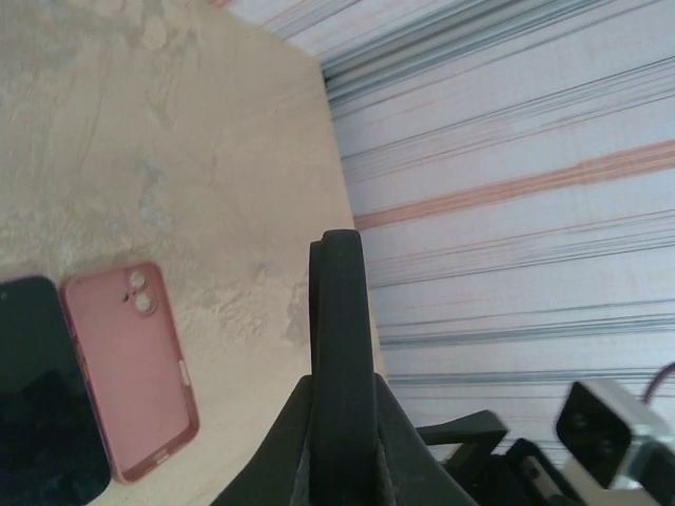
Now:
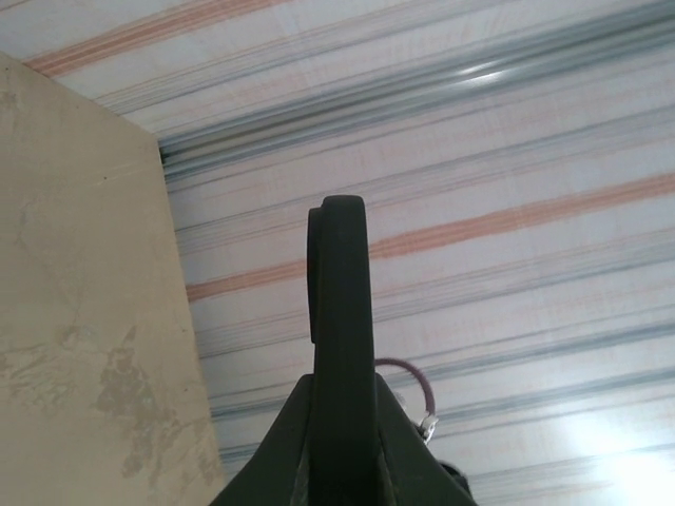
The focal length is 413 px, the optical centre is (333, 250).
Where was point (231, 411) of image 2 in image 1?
[397, 341]
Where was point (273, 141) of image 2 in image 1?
[446, 50]
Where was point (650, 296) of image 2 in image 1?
out of view
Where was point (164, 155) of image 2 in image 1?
[327, 79]
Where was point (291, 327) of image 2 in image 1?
[463, 262]
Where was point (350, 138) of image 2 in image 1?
[546, 34]
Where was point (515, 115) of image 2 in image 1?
out of view
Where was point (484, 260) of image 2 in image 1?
out of view
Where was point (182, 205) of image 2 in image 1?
[346, 131]
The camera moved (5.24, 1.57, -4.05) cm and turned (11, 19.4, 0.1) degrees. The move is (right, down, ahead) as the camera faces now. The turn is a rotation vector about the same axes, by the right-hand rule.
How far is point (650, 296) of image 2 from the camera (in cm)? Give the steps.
In image 1: out of view, so can't triangulate
Estimated depth ~ 65.7 cm
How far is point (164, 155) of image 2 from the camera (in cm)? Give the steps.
In image 1: (327, 79)
Lens distortion: small
Without the rotation = (327, 79) rotated by (-11, -19.4, -0.1) degrees = (185, 159)
Disparity in x = 185 - 164 = 21 px
Pixels from centre = 185 - 333 = -148 px
Depth = (focal length * move right - pixels from centre * move ahead) / disparity = (413 * 5.24 - (-148) * (-4.05)) / 21 = (2164.12 - 599.4) / 21 = 1564.72 / 21 = 74.5 cm
